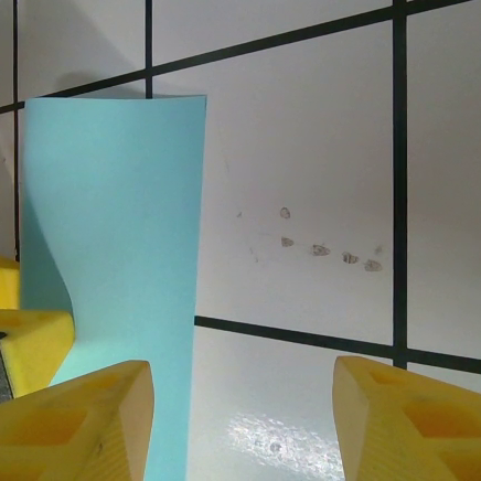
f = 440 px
* **fingertip plane to the paper at [145, 204]:** 98mm
* **required lateral move for the paper at [145, 204]:** left
